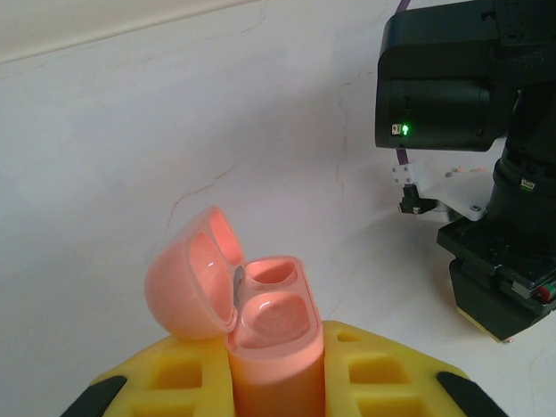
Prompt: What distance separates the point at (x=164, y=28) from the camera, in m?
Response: 0.483

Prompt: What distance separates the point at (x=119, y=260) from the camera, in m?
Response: 0.286

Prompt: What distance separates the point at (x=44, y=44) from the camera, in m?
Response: 0.449

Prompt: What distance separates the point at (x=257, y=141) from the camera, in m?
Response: 0.370

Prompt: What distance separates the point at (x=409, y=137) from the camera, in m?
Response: 0.182

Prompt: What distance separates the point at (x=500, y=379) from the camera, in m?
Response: 0.250

